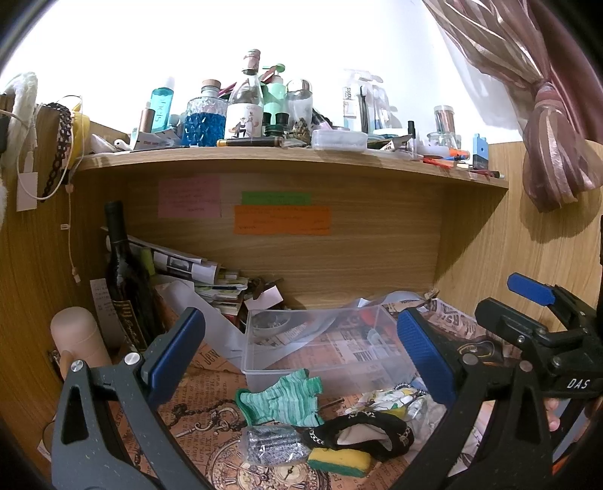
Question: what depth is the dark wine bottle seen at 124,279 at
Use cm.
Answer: Roughly 24.2 cm

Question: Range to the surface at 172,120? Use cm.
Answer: Roughly 34.6 cm

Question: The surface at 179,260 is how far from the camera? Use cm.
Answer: Roughly 34.0 cm

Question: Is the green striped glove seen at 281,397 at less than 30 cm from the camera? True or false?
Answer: True

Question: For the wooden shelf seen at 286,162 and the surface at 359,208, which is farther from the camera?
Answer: The surface at 359,208

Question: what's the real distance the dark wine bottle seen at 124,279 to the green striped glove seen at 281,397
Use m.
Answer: Roughly 0.253 m

